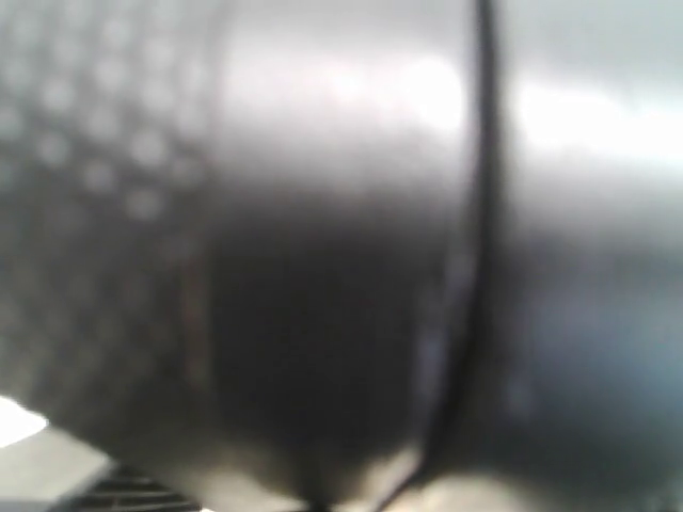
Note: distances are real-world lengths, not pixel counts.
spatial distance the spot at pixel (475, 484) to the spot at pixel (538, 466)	0.007 m
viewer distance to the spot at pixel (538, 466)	0.053 m
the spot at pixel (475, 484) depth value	0.055 m
